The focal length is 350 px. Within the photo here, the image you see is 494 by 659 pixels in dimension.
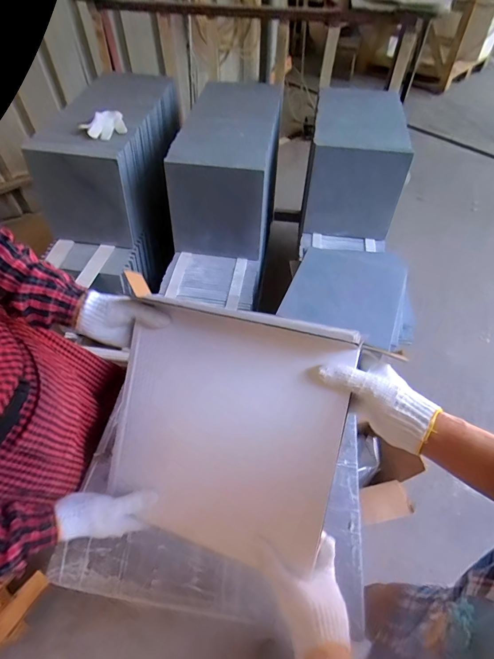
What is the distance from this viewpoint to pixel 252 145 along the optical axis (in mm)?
1208

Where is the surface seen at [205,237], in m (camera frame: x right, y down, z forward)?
(-0.148, -0.329, 1.246)

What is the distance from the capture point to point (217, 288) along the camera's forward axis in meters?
1.167

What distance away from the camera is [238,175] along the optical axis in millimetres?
1105

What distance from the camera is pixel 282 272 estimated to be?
187.8cm

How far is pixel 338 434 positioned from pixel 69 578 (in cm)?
48.8

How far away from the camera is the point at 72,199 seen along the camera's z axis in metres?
1.214

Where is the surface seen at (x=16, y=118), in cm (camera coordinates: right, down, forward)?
(-130.1, -119.1, 196.5)

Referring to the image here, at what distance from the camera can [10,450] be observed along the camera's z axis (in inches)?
18.55

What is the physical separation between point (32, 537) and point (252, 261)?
1.004 m

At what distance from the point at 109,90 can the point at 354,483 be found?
1553 mm

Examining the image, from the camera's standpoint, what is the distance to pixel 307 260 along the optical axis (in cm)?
112.2

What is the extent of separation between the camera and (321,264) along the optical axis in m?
1.087

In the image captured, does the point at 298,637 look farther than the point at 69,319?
No

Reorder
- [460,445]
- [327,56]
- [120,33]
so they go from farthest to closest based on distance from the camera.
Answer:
[120,33], [327,56], [460,445]

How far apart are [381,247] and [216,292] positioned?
0.640m

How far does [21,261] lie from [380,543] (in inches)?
51.85

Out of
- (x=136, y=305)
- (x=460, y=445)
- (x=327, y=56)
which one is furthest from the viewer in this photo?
(x=327, y=56)

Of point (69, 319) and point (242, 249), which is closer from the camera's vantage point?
point (69, 319)

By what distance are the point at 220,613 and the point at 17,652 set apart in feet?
2.634

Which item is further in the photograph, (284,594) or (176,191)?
(176,191)

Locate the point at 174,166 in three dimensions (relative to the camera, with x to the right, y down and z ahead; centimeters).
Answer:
(-22.9, -51.3, 109.3)

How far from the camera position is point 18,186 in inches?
82.15
